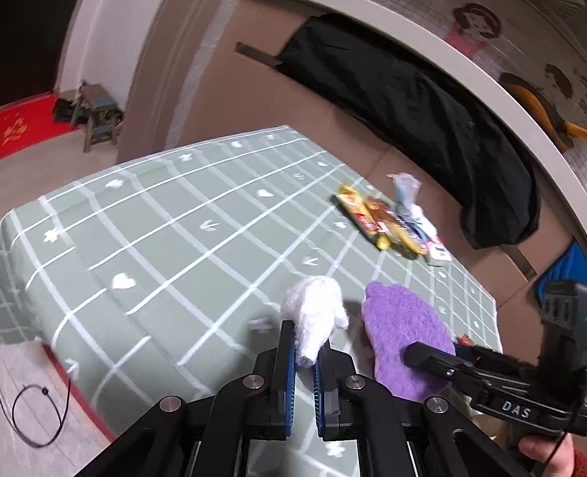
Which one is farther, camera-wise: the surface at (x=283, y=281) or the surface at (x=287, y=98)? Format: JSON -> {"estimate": "surface at (x=287, y=98)"}
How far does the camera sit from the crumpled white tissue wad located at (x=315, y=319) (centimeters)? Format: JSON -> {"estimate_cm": 10.1}
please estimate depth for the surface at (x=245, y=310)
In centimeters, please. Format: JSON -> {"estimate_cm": 19.0}
